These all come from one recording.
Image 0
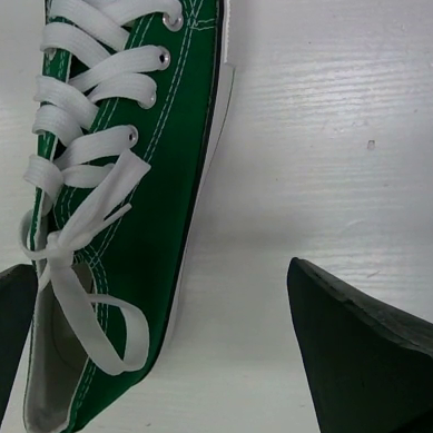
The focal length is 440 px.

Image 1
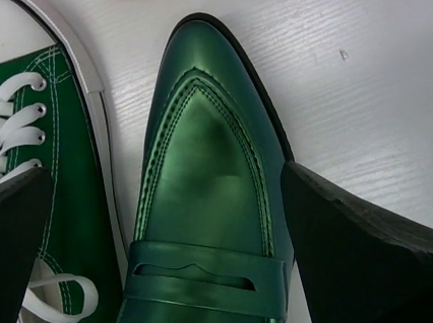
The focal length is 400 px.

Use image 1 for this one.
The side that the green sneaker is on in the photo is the left.
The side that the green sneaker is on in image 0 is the left.
